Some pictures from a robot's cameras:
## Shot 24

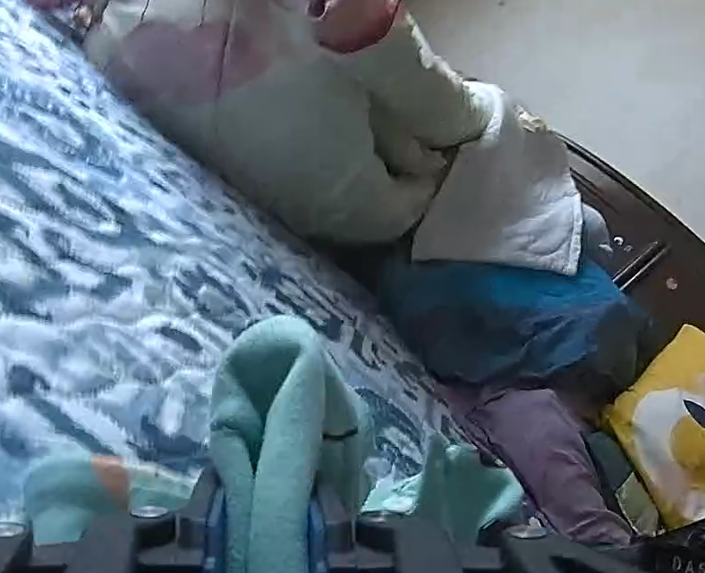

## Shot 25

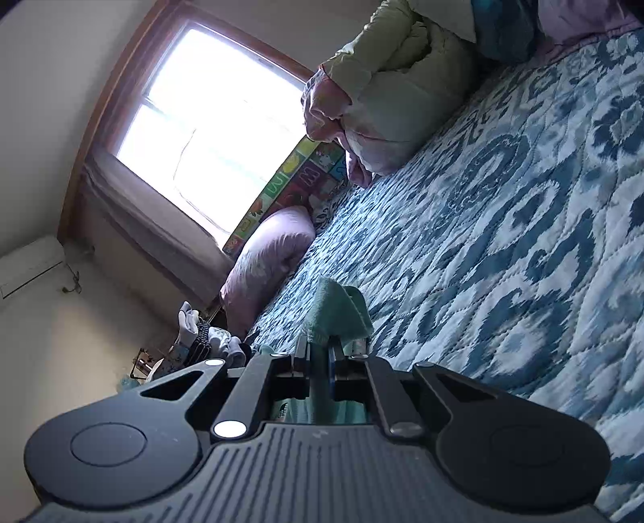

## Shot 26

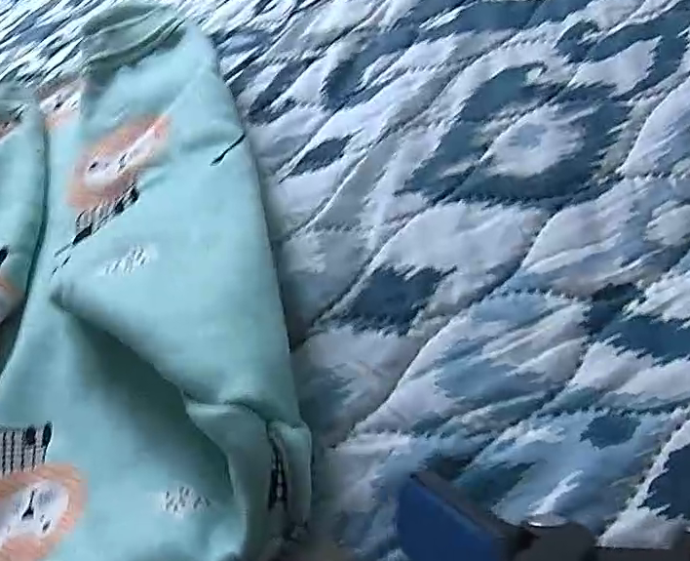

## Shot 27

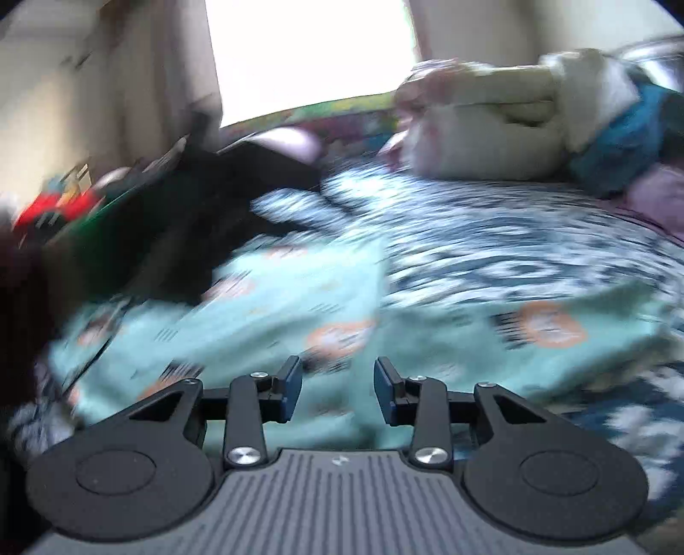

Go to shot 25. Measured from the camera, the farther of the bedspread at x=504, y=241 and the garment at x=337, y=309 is the bedspread.
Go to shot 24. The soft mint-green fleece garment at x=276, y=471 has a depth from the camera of 0.130 m.
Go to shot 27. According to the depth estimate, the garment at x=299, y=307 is 0.296 m from the camera.
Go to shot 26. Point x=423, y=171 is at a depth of 0.280 m.
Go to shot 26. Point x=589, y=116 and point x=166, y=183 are 0.176 m apart.
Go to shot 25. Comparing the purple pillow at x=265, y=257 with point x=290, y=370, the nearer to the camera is point x=290, y=370.
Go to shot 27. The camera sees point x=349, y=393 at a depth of 0.191 m.
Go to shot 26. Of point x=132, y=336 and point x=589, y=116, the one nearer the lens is point x=132, y=336.
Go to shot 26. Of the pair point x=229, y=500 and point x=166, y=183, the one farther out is point x=166, y=183.
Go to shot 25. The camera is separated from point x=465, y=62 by 0.580 m.
